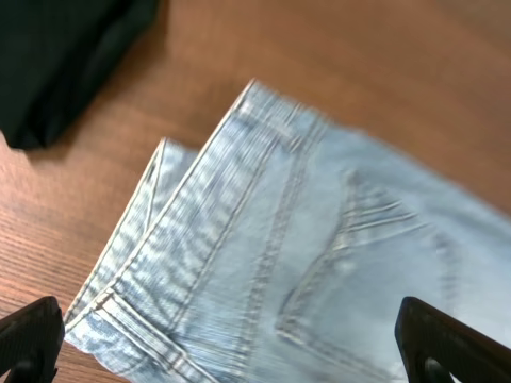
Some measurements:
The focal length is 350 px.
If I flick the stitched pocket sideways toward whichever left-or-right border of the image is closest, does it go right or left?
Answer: right
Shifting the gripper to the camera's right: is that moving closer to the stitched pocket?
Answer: yes
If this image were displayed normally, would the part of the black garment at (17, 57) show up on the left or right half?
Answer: left
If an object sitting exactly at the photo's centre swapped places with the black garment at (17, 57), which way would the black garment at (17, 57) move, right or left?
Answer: right
